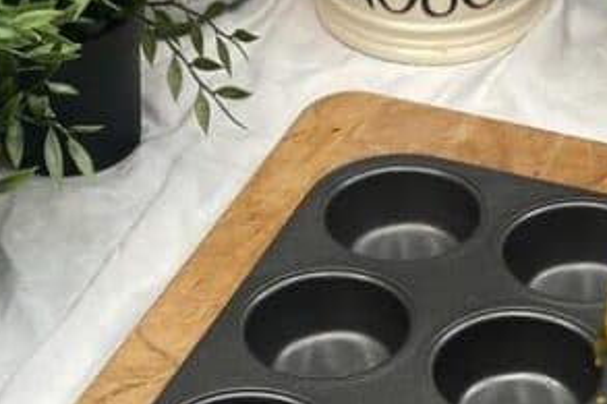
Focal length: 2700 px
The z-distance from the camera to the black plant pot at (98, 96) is 117 centimetres.
